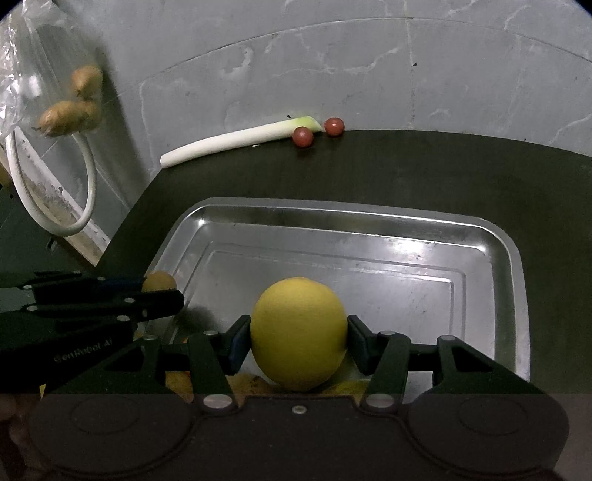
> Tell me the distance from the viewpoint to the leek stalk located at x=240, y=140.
Its depth is about 0.346m.
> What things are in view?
A metal tray, a round yellow fruit, a leek, two small red round items, a clear bag with brown lumps, a white curved tube and a black gripper.
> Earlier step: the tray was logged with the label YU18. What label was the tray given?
The tray was given the label YU18.
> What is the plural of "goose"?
Geese
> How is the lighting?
Dim and muted
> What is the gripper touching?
It has a round yellow fruit between its black fingers.
